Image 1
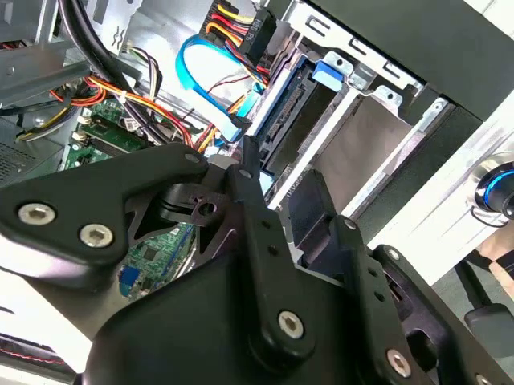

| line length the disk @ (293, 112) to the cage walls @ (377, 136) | 0.095 m |
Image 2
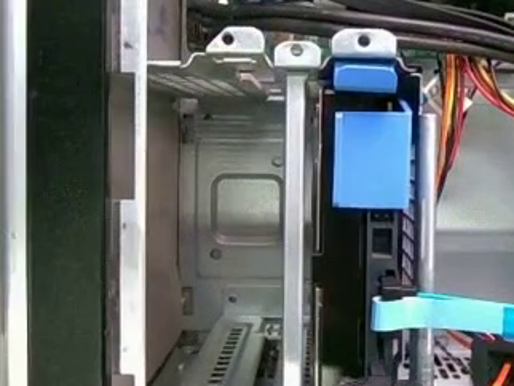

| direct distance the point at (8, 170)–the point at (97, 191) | 0.205 m |
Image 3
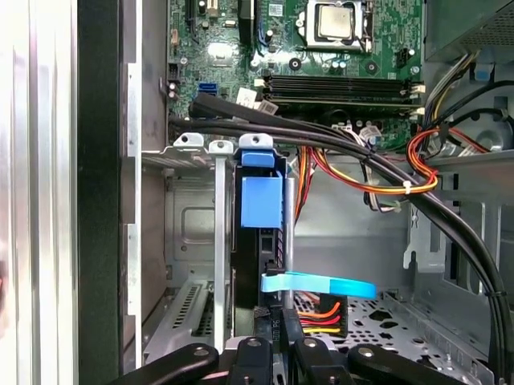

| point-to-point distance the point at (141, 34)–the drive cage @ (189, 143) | 0.056 m |
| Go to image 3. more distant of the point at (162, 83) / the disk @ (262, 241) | the point at (162, 83) |
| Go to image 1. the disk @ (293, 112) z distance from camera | 0.190 m |
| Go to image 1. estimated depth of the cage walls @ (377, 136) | 0.250 m |
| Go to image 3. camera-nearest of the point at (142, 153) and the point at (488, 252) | the point at (142, 153) |
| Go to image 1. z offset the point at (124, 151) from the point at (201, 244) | 0.210 m |
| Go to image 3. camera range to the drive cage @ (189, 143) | 0.160 m |
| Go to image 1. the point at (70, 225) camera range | 0.065 m |
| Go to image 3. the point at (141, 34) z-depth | 0.150 m |
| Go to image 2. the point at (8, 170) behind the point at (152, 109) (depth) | 0.072 m |
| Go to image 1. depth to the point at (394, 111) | 0.187 m |
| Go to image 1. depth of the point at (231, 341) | 0.064 m |
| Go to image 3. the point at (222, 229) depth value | 0.166 m |
